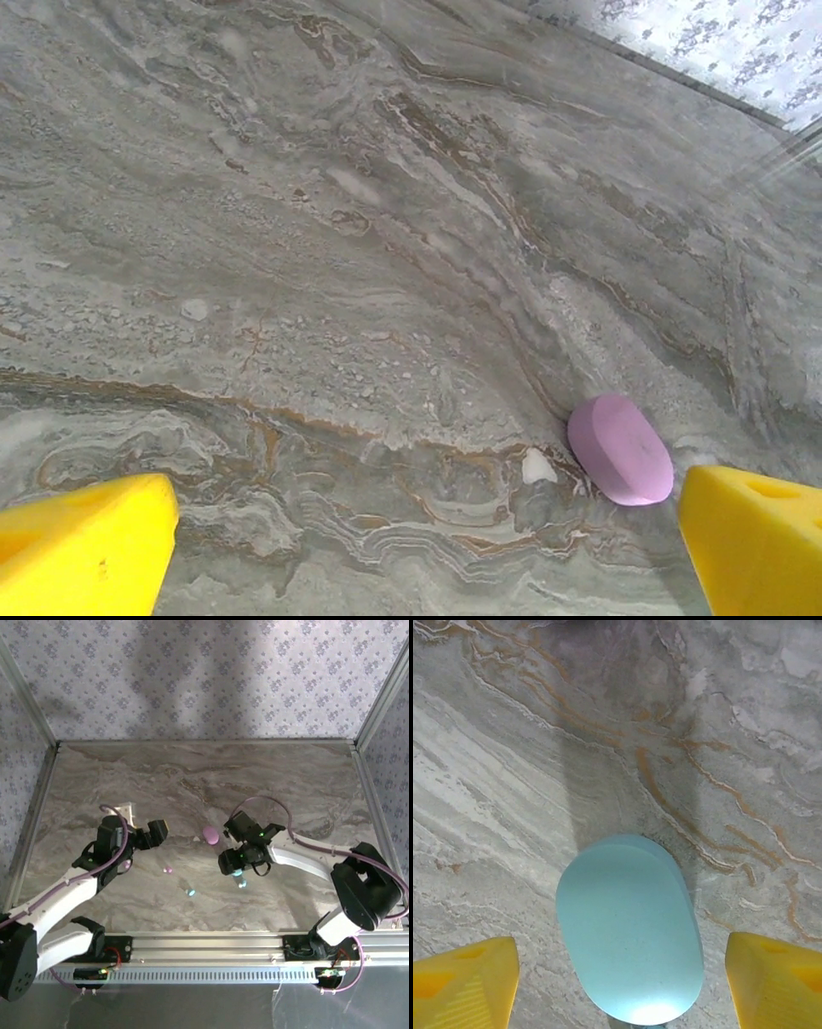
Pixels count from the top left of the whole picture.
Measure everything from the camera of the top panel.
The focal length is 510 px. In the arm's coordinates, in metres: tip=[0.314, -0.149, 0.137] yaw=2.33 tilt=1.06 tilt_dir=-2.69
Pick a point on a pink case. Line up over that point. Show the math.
Pink case: at (619, 450)
Going straight down, the gripper lands at: (273, 551)
Offset right in the image: about 0.158 m
Offset up in the image: about 0.050 m
Image right, in the arm's axes = (cos(yaw), sin(yaw)) = (cos(2.33), sin(2.33)) = (-0.688, 0.725)
Image up, in the arm's axes = (-sin(yaw), cos(yaw)) = (-0.725, -0.688)
Move = offset right * image right + offset up * image up = 0.158 * (-0.688, 0.725) + 0.050 * (-0.725, -0.688) = (-0.145, 0.080) m
Goal = tip + move = (0.314, -0.149) + (-0.145, 0.080) = (0.169, -0.069) m
Distance to move = sqrt((-0.145)^2 + 0.080^2) = 0.166 m
Lined up already (within 0.02 m)? 0.166 >= 0.02, so no
